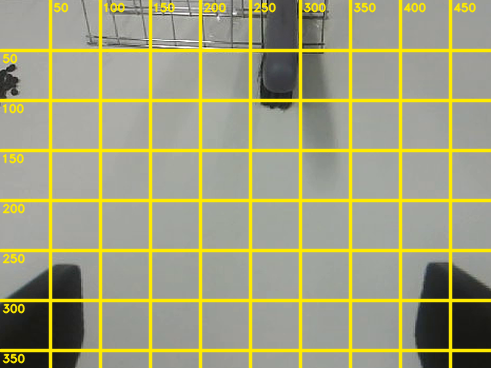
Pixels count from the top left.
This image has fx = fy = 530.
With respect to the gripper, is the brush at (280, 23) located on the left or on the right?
right

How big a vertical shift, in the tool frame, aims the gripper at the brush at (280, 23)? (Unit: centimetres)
up by 1.7

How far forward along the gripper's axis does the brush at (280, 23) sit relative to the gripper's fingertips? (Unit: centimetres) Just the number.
41.5

